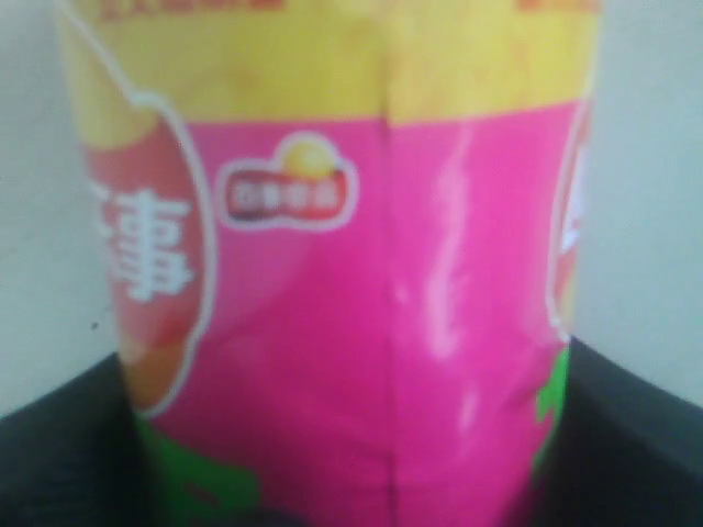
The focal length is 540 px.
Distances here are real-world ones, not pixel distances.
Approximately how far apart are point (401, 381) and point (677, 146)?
96mm

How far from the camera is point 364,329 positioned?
0.067 metres

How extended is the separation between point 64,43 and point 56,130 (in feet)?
0.063

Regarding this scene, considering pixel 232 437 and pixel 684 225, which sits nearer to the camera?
pixel 232 437

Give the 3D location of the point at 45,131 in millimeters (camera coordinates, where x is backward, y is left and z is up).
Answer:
(-124, 69, 24)

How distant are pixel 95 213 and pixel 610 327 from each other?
4.99 inches

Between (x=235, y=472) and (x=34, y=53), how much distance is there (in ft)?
0.345

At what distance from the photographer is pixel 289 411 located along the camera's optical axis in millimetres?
68

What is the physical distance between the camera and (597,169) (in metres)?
0.123

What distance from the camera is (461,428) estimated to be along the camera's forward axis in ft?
0.229

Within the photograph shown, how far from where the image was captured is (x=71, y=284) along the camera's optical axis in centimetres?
13.4

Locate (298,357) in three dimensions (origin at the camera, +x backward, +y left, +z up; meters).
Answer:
(-0.068, 0.006, -0.015)

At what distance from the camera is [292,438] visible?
6.7 centimetres

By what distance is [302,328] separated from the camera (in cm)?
6.7

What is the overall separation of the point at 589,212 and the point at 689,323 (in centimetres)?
3.9

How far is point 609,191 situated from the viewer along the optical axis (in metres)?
0.125

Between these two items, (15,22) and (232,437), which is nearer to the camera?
(232,437)

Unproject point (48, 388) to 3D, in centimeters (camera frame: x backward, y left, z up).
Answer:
(-14.1, 7.7, -3.8)

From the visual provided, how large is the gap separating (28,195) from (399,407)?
4.14 inches

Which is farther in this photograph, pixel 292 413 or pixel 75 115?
pixel 75 115

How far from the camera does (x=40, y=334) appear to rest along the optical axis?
13.7cm
